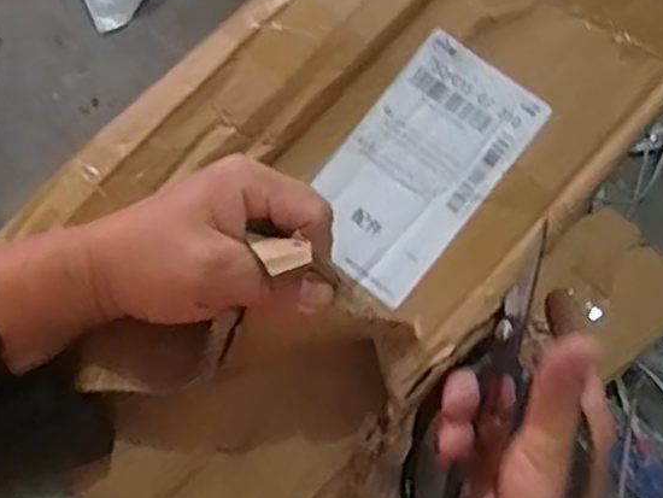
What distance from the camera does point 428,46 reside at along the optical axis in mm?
414

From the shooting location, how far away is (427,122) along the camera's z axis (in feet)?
1.354

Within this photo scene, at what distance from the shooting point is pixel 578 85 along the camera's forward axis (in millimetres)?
401

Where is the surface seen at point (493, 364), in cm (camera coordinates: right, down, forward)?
(7.8, 5.5, 38.6)

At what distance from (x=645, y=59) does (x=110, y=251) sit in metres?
0.273

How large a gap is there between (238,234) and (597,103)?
0.630ft

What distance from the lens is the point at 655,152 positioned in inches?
35.64

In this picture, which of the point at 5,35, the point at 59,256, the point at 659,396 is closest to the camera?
the point at 59,256

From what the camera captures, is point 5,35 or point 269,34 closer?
point 269,34

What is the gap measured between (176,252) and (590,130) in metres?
0.210

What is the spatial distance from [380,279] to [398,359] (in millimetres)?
40

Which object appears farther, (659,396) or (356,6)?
(659,396)

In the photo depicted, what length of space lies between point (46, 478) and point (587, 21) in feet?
1.110

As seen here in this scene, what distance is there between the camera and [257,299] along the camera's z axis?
34.8cm

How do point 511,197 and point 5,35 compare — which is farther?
point 5,35

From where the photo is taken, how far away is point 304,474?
0.407 metres

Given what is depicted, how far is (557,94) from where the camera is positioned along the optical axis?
40.3cm

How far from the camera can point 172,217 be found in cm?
34.9

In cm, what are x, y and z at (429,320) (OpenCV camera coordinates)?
(4.8, 3.4, 39.1)

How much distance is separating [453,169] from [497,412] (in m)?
0.121

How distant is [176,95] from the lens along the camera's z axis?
0.424 m

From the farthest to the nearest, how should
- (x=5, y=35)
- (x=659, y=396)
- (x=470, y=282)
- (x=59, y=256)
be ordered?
(x=5, y=35)
(x=659, y=396)
(x=470, y=282)
(x=59, y=256)

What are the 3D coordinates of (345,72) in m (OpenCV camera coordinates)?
(0.007, -0.092, 0.420)
